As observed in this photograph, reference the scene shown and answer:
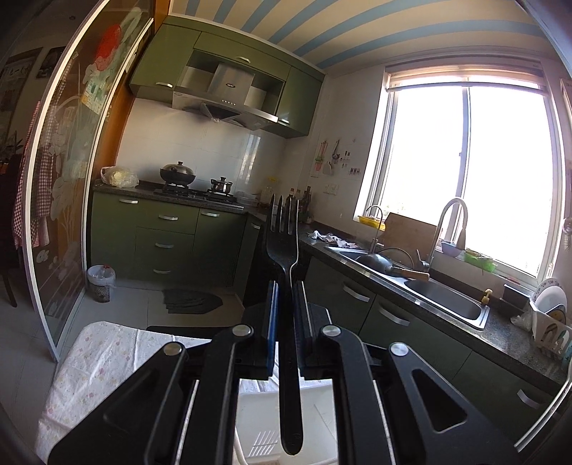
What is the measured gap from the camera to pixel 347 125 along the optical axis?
1.680 metres

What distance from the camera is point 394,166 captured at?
4.658 feet

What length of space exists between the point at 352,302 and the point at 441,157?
43.78 inches

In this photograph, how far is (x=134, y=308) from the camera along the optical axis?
4.113 ft

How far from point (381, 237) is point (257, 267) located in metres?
0.855

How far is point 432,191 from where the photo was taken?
1.155 m

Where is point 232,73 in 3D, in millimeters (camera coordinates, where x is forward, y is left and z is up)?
(1555, 462, 1445)

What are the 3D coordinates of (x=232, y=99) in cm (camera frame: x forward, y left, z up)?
(164.0, 45.5, 118.4)

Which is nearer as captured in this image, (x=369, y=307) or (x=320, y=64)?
(x=369, y=307)

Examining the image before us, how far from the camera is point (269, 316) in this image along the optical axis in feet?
0.296

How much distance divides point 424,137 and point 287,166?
1.439 meters

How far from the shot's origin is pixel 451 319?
475 millimetres

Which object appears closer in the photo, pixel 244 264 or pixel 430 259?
pixel 430 259

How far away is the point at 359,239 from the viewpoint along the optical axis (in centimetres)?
148.6

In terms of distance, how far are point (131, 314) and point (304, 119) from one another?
2252 millimetres

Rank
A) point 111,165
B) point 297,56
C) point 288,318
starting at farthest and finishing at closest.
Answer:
point 297,56 → point 111,165 → point 288,318

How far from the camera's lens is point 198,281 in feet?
5.744

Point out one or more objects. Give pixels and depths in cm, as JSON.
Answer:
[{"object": "black fork", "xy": [284, 257], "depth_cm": 14.0}, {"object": "white utensil holder", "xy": [314, 411], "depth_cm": 13.0}]
